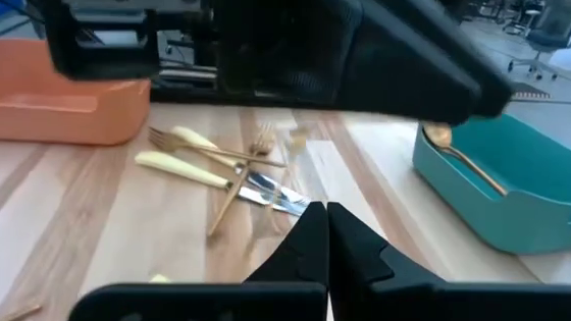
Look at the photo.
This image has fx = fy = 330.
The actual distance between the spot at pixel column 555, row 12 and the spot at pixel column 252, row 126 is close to 5.6 meters.
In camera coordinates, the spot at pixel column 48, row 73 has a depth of 0.5 meters.
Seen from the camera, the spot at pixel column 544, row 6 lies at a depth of 4.2 meters.
